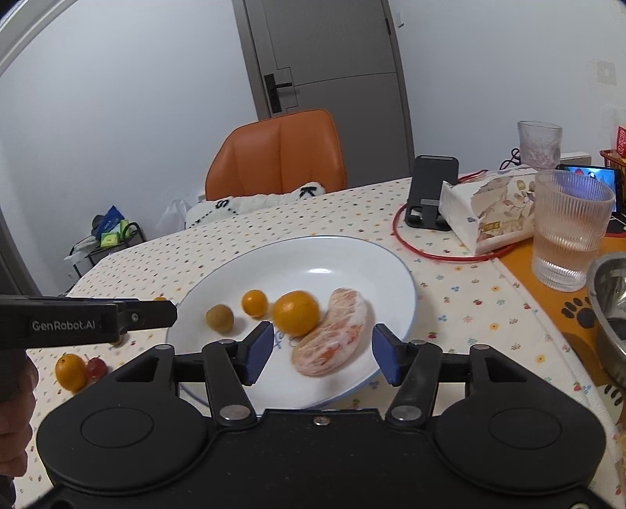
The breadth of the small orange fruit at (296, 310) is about 4 centimetres.
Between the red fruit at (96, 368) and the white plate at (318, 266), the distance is 26 centimetres.
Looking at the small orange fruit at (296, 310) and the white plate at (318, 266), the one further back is the white plate.
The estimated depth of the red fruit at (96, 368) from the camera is 22 centimetres.
